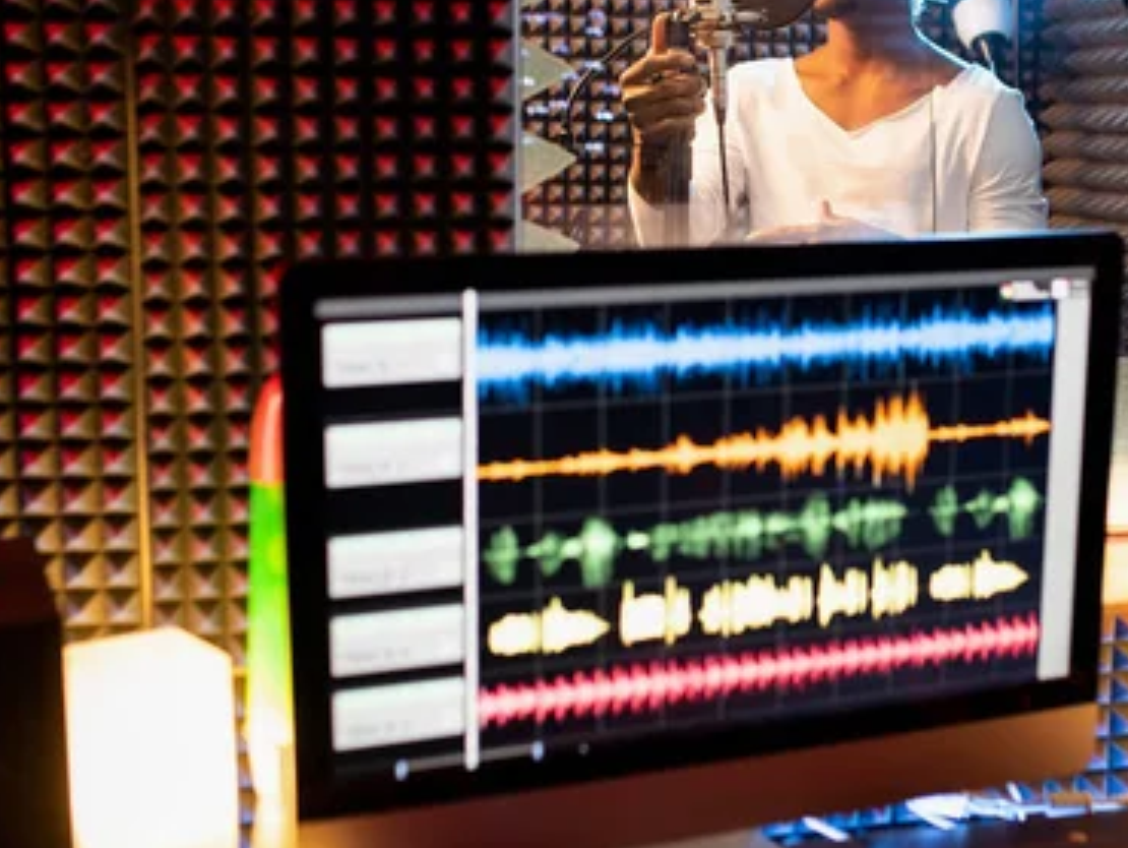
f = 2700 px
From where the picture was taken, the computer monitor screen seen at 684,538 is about 7.4 ft away.
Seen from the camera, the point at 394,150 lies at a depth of 8.0 ft.
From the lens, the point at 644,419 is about 7.4 ft away.
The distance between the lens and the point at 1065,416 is 7.8 ft.
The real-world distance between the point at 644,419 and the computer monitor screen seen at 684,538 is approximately 0.4 ft.
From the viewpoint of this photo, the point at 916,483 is 7.6 ft away.
